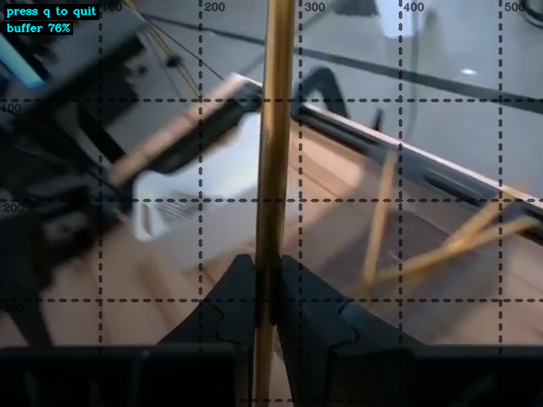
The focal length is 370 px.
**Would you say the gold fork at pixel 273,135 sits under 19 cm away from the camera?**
Yes.

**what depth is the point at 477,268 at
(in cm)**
27.8 cm.

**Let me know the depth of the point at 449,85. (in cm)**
174.8 cm.

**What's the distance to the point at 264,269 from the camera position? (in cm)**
9.6 cm.

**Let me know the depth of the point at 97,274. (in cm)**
52.4 cm.

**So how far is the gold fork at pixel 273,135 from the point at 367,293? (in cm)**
25.4 cm.

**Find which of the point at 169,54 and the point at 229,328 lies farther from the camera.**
The point at 169,54.

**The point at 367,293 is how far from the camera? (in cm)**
31.2 cm.

